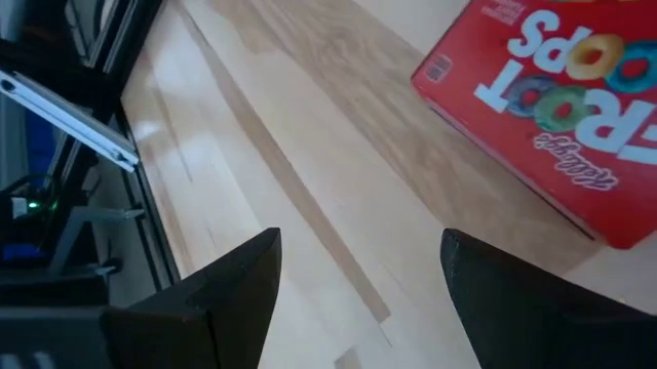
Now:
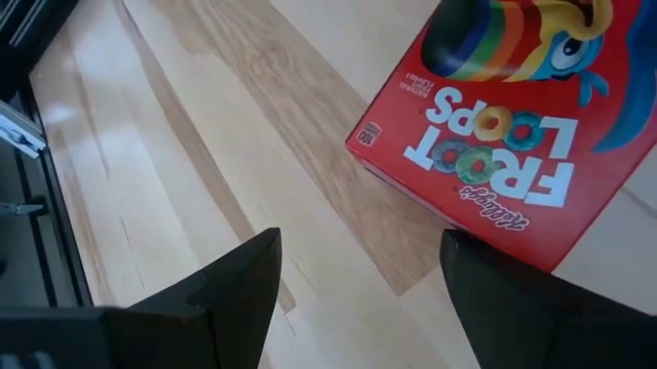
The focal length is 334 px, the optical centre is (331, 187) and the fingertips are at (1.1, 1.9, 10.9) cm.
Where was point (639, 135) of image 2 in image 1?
out of view
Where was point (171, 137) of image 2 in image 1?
[246, 142]
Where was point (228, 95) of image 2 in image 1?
[297, 92]
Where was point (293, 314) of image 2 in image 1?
[387, 323]
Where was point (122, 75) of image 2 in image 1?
[196, 87]
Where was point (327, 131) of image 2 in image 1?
[410, 118]
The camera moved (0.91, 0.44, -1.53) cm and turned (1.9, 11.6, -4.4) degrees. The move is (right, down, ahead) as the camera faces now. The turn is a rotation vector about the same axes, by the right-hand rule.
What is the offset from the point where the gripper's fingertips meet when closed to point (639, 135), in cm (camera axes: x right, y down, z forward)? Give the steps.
Match in image 1: out of view, so can't triangulate
Depth ≈ 7.3 cm
Right of the camera ≈ 6.9 cm
Down from the camera ≈ -1.1 cm
From the fingertips = (right, down, depth) - fingertips = (6.9, -1.1, 7.3) - (1.1, 1.9, 10.9) = (5.8, -3.0, -3.6) cm
Between the fingers? no
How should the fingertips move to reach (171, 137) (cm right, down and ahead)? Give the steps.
Match in image 1: (246, 142)
Lens distortion: small
Corrected for the turn = (246, 142) rotated by (-1.9, -11.6, 4.4) degrees = (173, 141)
Shift in y = 141 - 137 = 4 px, too small to triangulate
Depth ≈ 23.0 cm
Right of the camera = (x - centre x) × depth / focal length = (171 - 331) × 23.0 / 334 = -11.0 cm
Down from the camera = (y - centre y) × depth / focal length = (137 - 187) × 23.0 / 334 = -3.4 cm
From the fingertips = (right, down, depth) - fingertips = (-11.0, -3.4, 23.0) - (1.1, 1.9, 10.9) = (-12.1, -5.3, 12.1) cm
Between the fingers? no
